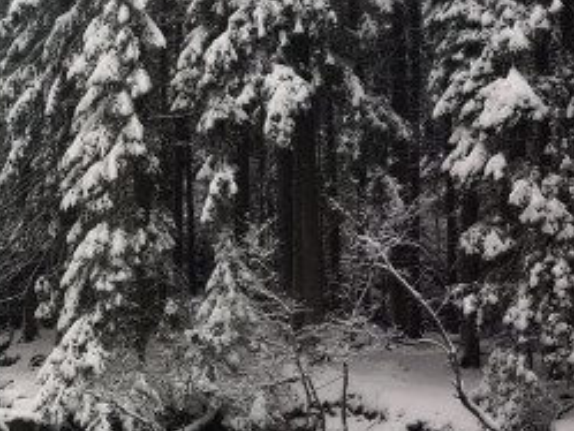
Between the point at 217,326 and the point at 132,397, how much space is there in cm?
206

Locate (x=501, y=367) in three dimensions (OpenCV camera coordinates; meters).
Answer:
(3.53, 2.51, 18.24)

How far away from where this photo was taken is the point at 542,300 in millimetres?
18133

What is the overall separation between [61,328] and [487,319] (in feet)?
26.6

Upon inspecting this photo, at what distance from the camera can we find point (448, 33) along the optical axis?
2139cm

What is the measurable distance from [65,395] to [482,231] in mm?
8097

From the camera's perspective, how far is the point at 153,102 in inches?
942

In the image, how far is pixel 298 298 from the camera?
22.8 meters

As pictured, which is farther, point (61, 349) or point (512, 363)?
point (61, 349)

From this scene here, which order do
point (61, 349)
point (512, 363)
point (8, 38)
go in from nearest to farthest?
point (512, 363) < point (61, 349) < point (8, 38)

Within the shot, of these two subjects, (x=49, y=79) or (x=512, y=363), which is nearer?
(x=512, y=363)

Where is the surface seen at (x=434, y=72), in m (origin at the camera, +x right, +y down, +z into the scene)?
(3.02, -2.90, 22.98)

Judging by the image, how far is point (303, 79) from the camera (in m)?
21.7

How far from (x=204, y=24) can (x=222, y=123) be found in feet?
6.96

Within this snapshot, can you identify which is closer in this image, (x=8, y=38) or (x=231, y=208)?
(x=231, y=208)

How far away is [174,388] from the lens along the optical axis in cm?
2133

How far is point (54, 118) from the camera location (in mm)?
25361

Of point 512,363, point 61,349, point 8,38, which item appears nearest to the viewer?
point 512,363

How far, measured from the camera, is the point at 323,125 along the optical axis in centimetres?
2550

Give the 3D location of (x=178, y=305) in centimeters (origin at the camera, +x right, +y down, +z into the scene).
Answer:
(-204, 176, 2245)

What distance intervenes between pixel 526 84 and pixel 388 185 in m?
5.38

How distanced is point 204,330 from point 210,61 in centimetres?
492

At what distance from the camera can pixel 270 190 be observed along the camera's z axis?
2891cm
